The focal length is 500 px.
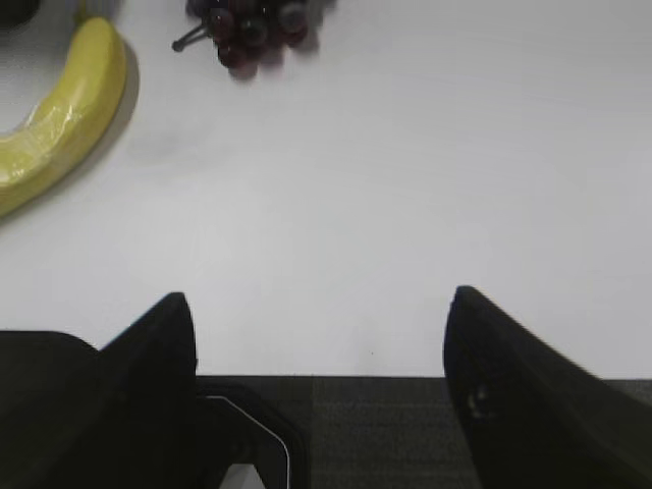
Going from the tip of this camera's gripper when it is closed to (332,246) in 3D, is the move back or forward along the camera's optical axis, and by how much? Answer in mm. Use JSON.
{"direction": "forward", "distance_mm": 185}

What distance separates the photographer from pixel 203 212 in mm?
310

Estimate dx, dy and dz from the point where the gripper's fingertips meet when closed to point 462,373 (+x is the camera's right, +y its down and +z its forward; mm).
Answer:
(31, 7, -10)

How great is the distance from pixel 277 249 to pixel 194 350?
18.9 cm

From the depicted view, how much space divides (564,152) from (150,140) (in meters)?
0.264

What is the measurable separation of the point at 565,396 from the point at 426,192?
244 millimetres

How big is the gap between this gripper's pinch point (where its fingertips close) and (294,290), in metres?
0.180

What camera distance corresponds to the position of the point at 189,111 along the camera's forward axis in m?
0.324

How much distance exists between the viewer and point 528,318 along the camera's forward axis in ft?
0.977

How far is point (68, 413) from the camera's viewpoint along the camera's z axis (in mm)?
71

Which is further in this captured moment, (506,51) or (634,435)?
(506,51)

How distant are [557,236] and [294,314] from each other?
0.168m

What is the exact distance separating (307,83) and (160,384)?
0.266 meters

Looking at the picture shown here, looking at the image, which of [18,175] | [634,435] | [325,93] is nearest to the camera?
[634,435]

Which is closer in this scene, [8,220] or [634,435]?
[634,435]

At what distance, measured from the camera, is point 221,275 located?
30.2cm

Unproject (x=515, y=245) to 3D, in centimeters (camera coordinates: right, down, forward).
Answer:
(11.5, 1.2, 30.8)

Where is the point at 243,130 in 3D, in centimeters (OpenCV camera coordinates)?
(-5.4, -6.1, 32.2)

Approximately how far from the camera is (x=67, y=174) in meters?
0.314

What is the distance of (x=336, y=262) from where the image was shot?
0.304 meters

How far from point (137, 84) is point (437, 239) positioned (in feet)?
0.714

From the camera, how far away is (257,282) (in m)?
0.301

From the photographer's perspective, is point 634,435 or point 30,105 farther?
point 30,105

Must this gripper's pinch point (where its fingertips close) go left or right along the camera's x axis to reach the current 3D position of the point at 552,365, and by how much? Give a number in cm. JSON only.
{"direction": "right", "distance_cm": 3.9}

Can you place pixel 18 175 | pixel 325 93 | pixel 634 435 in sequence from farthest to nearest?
pixel 325 93
pixel 18 175
pixel 634 435

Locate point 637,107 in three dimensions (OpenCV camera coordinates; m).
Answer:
(0.201, -0.077, 0.328)

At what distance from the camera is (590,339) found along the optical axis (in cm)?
29.5
